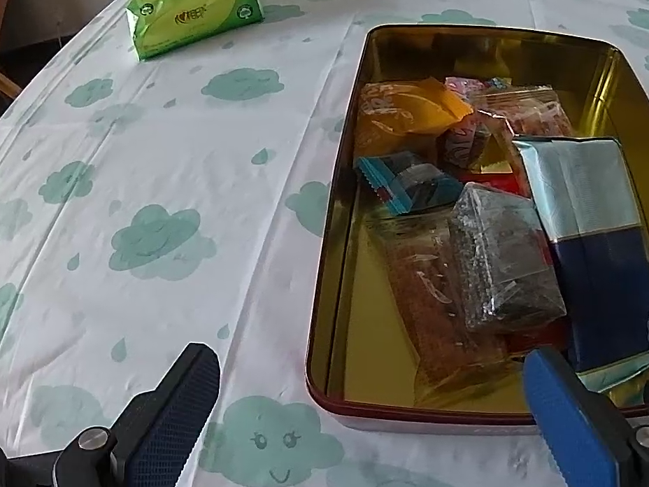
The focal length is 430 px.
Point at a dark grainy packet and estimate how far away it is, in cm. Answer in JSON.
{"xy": [504, 261], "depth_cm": 16.5}
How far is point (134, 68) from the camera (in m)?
0.364
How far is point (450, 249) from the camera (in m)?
0.201
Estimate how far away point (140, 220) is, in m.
0.254
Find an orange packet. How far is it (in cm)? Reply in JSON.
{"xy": [410, 114], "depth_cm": 23.4}
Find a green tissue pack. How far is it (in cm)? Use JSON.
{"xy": [196, 5], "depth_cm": 34.3}
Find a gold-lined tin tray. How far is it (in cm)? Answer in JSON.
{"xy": [354, 317], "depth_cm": 20.7}
